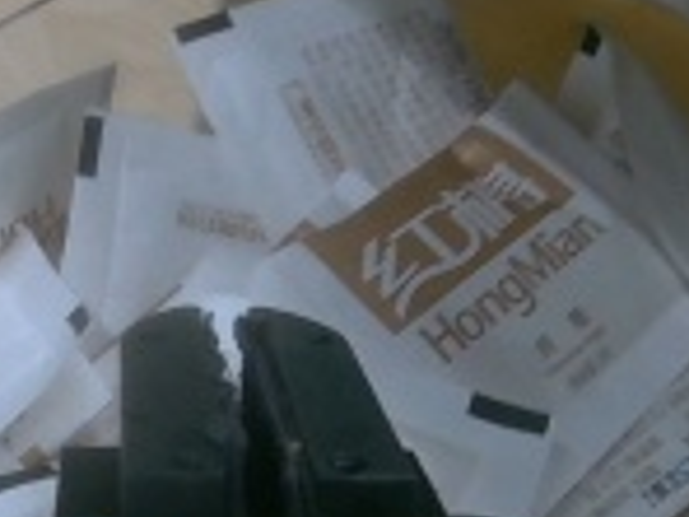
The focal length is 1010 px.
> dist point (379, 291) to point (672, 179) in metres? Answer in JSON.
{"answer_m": 0.052}
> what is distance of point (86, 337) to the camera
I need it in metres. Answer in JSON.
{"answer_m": 0.140}
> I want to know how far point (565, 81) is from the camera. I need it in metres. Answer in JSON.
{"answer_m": 0.172}
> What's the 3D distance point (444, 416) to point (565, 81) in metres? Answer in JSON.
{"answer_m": 0.063}
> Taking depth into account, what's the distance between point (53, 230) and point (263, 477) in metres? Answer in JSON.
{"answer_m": 0.085}
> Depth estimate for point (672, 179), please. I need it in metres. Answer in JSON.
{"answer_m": 0.167}
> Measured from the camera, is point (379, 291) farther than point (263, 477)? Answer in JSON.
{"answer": true}
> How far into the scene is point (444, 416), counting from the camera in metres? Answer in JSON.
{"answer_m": 0.137}
